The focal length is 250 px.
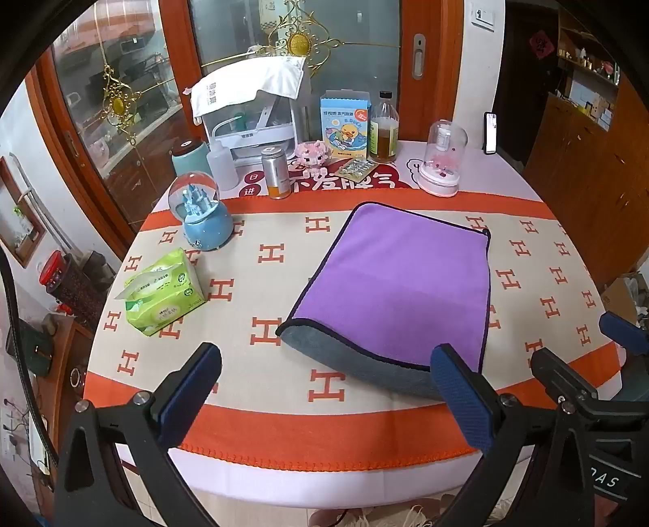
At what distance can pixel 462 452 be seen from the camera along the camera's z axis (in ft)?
0.748

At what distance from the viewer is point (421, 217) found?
47.2cm

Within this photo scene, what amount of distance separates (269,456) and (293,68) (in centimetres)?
75.6

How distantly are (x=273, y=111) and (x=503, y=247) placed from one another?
63.0cm

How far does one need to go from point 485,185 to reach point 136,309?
2.784 ft

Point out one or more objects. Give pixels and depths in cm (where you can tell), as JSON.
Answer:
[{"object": "glass dome", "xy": [443, 158]}, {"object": "green tissue pack", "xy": [162, 296], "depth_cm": 33.1}, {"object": "duck box", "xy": [344, 126], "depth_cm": 56.7}, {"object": "phone", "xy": [490, 131], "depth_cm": 62.6}, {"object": "purple towel", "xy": [400, 279], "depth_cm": 39.1}, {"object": "blue snow globe", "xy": [203, 214], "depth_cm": 41.2}]

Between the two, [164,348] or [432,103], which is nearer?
[164,348]

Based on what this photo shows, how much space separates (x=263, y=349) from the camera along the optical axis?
0.341 m

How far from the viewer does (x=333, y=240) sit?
45.6cm

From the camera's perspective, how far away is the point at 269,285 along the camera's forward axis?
1.330 ft

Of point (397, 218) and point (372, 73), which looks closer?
point (397, 218)

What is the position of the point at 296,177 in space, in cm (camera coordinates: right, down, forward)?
(-6.7, -24.4, 59.5)

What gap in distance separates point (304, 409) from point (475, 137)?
977 mm

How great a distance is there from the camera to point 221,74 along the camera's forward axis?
1.445 ft

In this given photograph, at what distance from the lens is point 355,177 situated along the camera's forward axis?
573mm

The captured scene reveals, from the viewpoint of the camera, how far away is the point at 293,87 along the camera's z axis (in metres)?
0.462

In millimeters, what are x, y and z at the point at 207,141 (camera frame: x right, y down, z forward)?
(-339, -392, 602)

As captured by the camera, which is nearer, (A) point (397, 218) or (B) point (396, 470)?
(B) point (396, 470)
